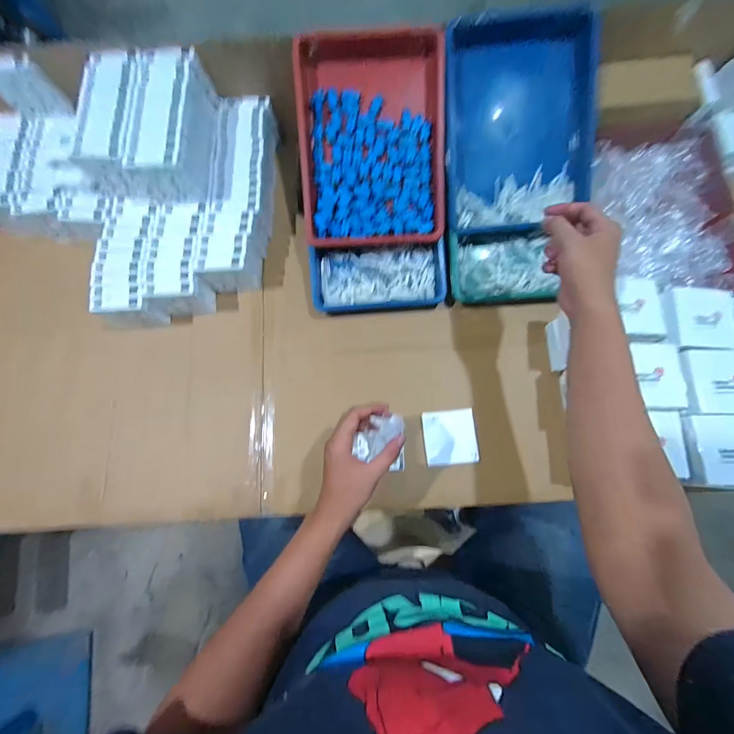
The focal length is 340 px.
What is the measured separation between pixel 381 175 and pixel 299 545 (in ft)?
1.918

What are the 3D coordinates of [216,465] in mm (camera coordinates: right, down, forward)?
(-257, 169, 580)

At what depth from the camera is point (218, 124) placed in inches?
24.04

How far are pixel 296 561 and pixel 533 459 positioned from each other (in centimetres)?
41.2

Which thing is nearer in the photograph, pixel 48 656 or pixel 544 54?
pixel 544 54

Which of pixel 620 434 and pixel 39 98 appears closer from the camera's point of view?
pixel 620 434

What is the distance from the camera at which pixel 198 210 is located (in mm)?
591

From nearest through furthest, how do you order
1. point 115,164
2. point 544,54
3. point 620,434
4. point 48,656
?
point 620,434 < point 115,164 < point 544,54 < point 48,656

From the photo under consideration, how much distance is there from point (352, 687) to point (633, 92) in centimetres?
102.4

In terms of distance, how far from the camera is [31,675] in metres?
1.178

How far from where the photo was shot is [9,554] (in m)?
1.238

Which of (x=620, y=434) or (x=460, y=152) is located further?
(x=460, y=152)

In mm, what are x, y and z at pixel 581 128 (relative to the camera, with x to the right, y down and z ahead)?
(365, -404, 576)

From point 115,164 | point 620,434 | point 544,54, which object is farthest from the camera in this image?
point 544,54

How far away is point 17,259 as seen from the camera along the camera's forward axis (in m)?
0.618

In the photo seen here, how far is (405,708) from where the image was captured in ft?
0.725

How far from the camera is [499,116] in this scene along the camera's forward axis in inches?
23.26

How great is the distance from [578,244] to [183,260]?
22.88 inches

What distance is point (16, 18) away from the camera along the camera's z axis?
4.637ft

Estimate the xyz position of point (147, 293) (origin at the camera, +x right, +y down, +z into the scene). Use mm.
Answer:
(-366, -123, 566)

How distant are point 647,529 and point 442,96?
0.636m

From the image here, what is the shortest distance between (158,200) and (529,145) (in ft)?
2.127

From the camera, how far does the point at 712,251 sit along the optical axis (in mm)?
591
